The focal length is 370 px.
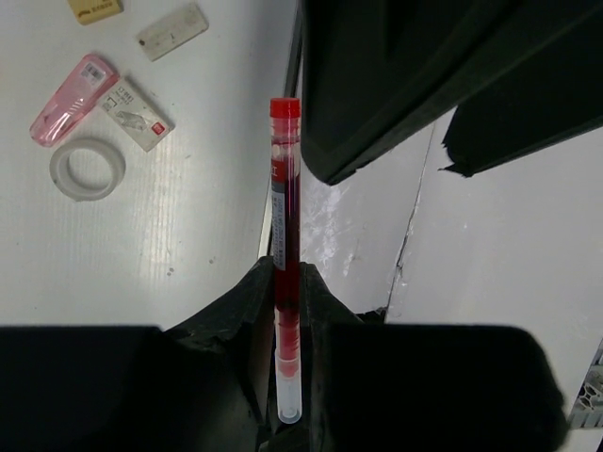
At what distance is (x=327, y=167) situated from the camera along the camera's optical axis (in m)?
0.080

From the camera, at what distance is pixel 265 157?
13.69 inches

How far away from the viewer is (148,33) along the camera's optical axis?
0.288m

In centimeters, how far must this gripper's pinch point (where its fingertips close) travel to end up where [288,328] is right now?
2.3

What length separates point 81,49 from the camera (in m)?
0.289

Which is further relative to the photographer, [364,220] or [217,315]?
[364,220]

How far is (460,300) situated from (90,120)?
438 mm

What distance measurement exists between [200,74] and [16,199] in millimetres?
189

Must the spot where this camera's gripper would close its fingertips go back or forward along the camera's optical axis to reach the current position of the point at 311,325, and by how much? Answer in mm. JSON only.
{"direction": "back", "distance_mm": 67}

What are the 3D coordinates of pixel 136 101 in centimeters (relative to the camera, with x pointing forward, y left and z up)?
(29.6, 13.3, 10.3)

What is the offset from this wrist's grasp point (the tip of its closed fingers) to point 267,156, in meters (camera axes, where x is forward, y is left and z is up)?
(0.198, 0.026, 0.085)

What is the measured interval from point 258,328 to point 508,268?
44.9 centimetres

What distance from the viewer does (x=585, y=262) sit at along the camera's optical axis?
48.3cm

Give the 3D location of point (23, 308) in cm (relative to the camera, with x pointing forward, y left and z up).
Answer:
(34.0, 25.9, -7.3)

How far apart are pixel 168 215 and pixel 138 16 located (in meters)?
0.165

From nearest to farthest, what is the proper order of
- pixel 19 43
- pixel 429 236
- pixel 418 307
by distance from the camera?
pixel 19 43
pixel 429 236
pixel 418 307

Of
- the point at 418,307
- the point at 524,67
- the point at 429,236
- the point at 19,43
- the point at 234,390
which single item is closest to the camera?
the point at 234,390

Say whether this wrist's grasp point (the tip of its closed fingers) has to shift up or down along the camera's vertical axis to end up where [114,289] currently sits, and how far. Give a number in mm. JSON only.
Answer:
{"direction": "down", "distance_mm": 41}

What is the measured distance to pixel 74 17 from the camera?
0.282m

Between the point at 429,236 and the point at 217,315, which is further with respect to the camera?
the point at 429,236

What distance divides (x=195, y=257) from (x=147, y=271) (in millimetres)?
47

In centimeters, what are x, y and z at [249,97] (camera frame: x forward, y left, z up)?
(32.8, 4.7, 11.7)

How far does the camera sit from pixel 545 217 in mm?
445

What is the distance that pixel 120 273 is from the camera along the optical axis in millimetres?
350

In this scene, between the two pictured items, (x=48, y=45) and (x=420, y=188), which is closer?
(x=48, y=45)

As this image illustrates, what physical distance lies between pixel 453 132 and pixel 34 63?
32.5cm

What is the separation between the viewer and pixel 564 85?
79 millimetres
